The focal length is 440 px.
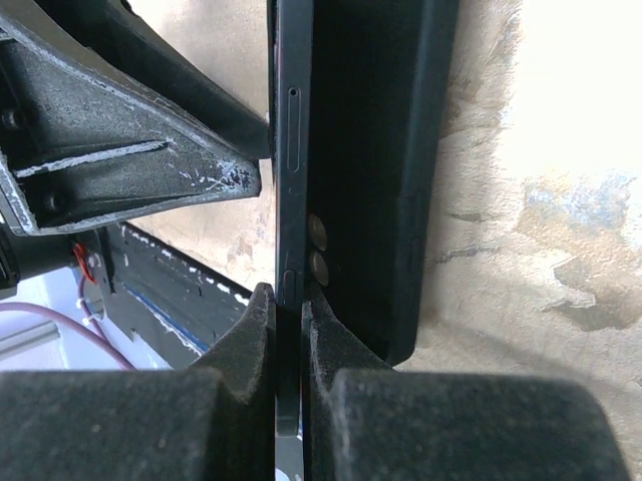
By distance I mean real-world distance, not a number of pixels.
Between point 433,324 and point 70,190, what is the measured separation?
140mm

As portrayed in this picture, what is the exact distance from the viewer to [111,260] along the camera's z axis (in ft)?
1.292

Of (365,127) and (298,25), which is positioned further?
(365,127)

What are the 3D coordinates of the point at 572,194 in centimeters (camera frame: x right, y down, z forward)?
(6.5, -1.2, 11.7)

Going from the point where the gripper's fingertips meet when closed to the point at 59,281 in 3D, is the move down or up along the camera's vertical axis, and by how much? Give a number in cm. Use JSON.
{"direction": "down", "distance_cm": 3.8}

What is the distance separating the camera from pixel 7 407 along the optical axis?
31 millimetres

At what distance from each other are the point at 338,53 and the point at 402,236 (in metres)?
0.064

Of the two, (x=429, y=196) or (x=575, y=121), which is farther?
(x=429, y=196)

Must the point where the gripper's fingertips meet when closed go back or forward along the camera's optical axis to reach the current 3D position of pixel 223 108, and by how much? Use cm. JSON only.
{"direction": "forward", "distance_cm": 2.8}

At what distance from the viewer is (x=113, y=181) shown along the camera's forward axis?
14.9cm

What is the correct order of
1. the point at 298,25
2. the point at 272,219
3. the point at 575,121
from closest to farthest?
the point at 298,25 → the point at 575,121 → the point at 272,219

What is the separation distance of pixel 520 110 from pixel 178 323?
0.278 metres

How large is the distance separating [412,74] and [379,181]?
35 millimetres

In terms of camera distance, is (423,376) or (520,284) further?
(520,284)

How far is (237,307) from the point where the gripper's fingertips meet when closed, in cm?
11.3

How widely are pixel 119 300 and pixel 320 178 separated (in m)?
0.321

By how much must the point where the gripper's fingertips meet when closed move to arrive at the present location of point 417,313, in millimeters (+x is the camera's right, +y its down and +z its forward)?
(45, 8, 9)

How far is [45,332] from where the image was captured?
0.721 meters

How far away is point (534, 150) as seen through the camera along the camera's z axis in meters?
0.120

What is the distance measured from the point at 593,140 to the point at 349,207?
0.075 meters

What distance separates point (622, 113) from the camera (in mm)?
105

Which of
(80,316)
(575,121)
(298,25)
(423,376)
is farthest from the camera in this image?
(80,316)

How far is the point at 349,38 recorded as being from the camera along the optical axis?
14.1 centimetres

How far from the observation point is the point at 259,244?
0.224m

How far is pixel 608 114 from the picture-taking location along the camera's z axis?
0.349 ft

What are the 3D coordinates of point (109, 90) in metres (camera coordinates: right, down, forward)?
(-0.064, -0.045, 0.128)

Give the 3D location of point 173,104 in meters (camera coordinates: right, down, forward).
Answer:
(-0.049, -0.044, 0.140)
